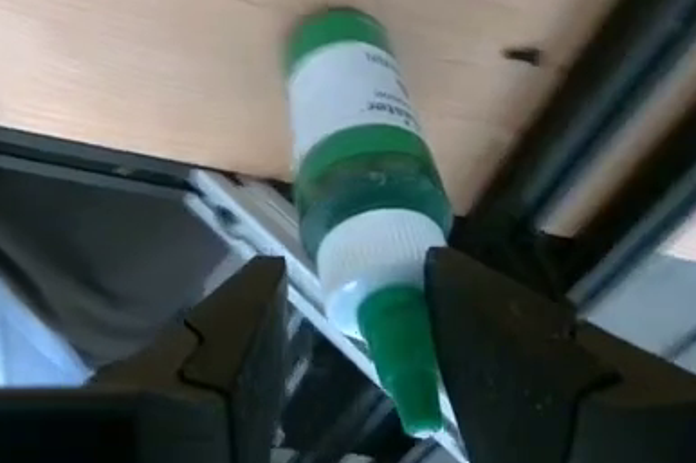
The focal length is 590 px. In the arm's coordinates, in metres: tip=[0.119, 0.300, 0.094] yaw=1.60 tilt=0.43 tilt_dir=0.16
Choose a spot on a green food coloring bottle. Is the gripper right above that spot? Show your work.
Green food coloring bottle: pixel (352, 150)
Spot straight below the gripper: (351, 220)
Offset right in the picture ~ 0.002 m
Offset up in the picture ~ -0.001 m
Picture right, in the arm's axes = (cos(yaw), sin(yaw)) = (cos(1.60), sin(1.60)) = (-0.029, 1.000)
Picture up, in the arm's axes = (-sin(yaw), cos(yaw)) = (-1.000, -0.029)
Move = offset right * picture right + offset up * picture up = 0.002 * (-0.029, 1.000) + (-0.001) * (-1.000, -0.029) = (0.001, 0.002) m
Target = tip + move = (0.119, 0.300) + (0.001, 0.002) = (0.120, 0.302) m
Length of the move = sqrt(0.001**2 + 0.002**2) = 0.002 m
Lined up (within 0.02 m)? 0.002 < 0.02, so yes
